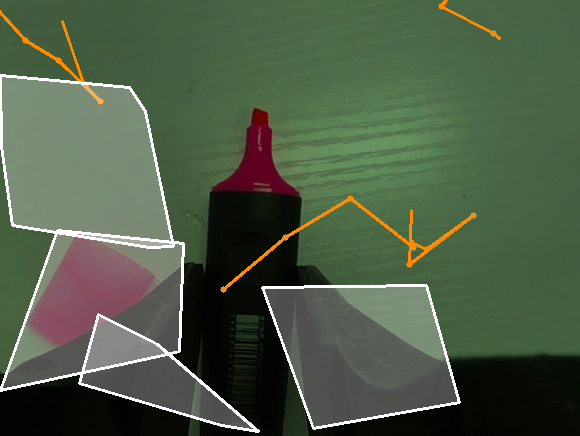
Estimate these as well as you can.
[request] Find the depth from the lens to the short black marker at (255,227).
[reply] ~0.130 m
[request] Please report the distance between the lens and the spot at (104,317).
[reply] ~0.134 m
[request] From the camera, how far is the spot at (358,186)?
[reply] ~0.154 m
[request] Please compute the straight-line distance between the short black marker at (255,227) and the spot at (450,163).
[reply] ~0.069 m
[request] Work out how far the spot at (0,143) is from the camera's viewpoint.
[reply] ~0.148 m
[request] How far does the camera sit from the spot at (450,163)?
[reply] ~0.157 m
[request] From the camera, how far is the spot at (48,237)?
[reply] ~0.145 m
